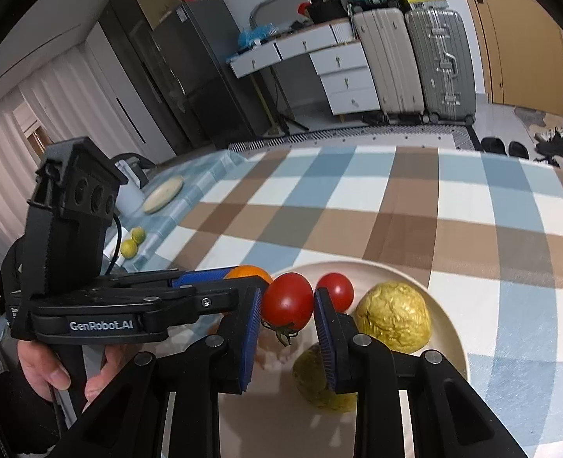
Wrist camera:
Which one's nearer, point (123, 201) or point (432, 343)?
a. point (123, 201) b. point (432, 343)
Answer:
b. point (432, 343)
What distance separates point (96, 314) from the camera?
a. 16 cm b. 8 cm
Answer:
b. 8 cm
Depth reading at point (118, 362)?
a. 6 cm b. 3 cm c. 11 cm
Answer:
c. 11 cm
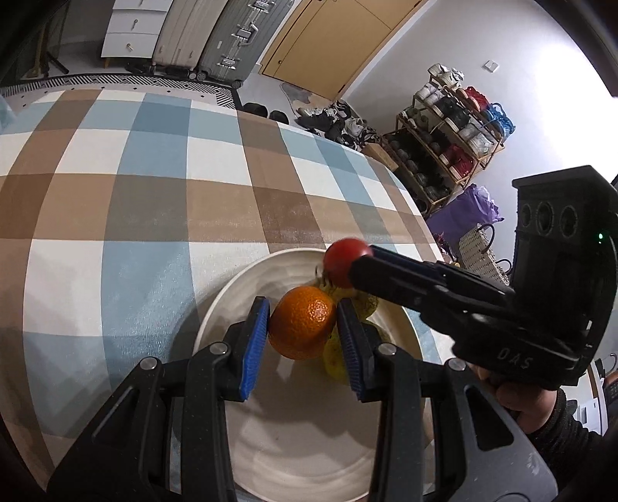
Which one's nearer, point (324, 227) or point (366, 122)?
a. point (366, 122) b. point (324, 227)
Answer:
b. point (324, 227)
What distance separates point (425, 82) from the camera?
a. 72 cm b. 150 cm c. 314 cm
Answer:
b. 150 cm
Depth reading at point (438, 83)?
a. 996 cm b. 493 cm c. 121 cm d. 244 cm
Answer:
c. 121 cm
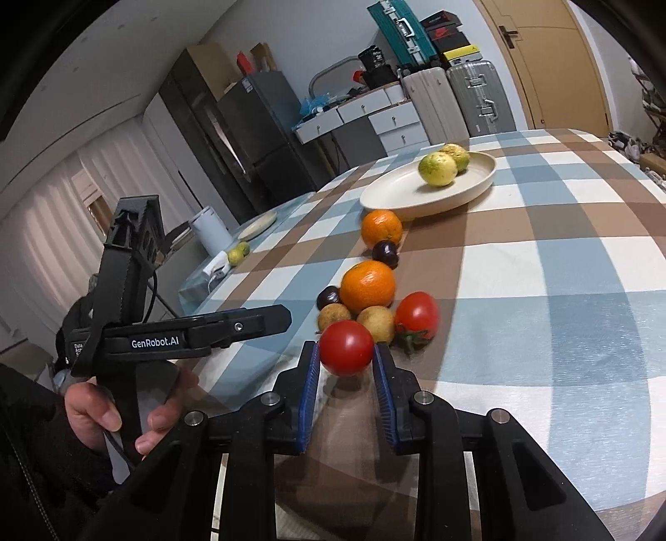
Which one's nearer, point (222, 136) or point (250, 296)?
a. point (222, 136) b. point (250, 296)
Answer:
b. point (250, 296)
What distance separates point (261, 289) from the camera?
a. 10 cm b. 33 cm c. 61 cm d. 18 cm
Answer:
b. 33 cm
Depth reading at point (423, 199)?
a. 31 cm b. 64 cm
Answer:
a. 31 cm
